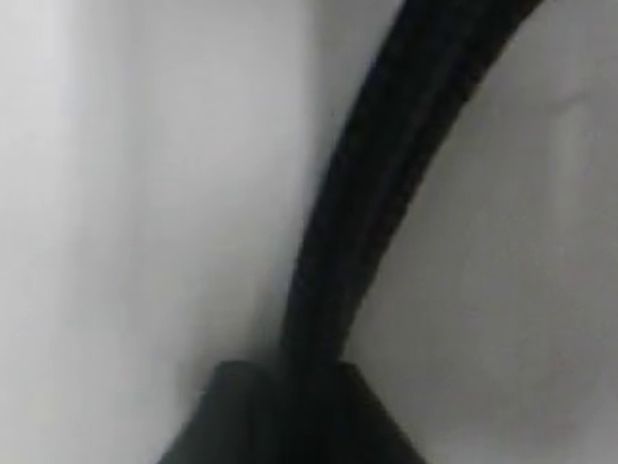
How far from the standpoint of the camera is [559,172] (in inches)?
4.77

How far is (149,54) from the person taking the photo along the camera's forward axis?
12.7 cm

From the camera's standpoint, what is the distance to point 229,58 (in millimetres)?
125

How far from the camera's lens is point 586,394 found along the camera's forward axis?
0.13 metres

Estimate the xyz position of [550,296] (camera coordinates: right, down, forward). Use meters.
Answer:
(0.032, 0.009, 0.126)

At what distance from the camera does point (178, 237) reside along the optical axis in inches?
5.30

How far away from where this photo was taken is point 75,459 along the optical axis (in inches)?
5.78

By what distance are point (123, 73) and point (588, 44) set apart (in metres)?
0.06

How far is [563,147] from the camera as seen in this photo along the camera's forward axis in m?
0.12

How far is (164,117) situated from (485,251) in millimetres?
47

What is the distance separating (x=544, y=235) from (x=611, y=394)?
24 millimetres

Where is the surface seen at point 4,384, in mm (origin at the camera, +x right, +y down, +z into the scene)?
(-47, 24, 145)

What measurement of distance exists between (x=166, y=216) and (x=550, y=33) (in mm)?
58

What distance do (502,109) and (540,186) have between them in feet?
0.04

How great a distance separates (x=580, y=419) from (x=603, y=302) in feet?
0.06

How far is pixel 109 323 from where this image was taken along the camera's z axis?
0.14 metres

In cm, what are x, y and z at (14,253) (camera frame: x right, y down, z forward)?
(-4.4, 0.3, 13.9)

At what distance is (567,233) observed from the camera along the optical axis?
123mm
